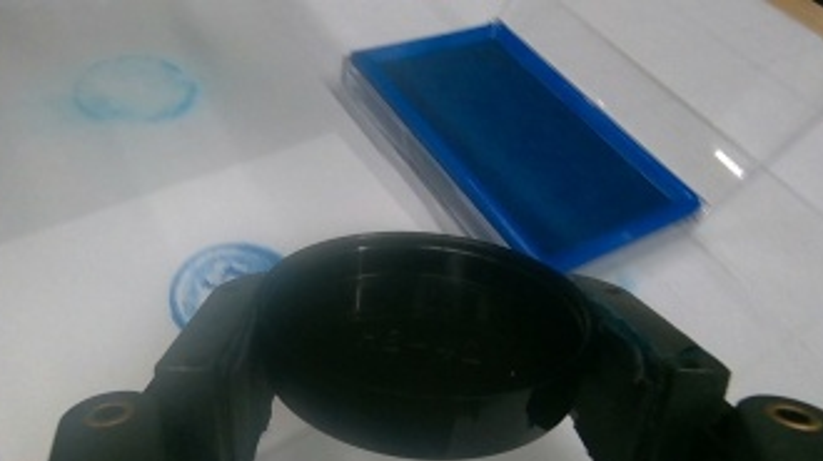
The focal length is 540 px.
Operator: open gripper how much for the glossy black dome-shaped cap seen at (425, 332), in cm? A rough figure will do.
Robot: 5
